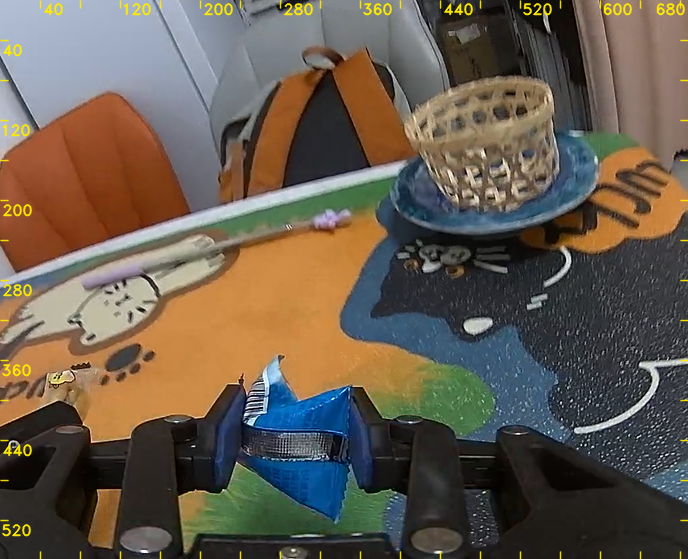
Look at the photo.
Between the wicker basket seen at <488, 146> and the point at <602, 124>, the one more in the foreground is the wicker basket seen at <488, 146>.
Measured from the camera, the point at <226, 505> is 23.8 centimeters away.
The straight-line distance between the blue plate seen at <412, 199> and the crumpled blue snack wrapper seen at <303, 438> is 26.8 centimeters.
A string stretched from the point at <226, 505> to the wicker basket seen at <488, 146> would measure 26.3 centimeters.
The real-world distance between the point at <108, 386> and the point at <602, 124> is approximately 160.6 centimeters.
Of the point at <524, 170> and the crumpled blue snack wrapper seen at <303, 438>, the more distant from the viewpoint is the point at <524, 170>.
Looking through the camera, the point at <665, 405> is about 20.0 centimeters away.
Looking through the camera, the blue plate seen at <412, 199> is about 36.5 centimeters away.
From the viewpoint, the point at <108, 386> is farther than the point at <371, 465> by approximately 25.7 centimeters.
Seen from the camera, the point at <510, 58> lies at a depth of 260.2 centimeters.
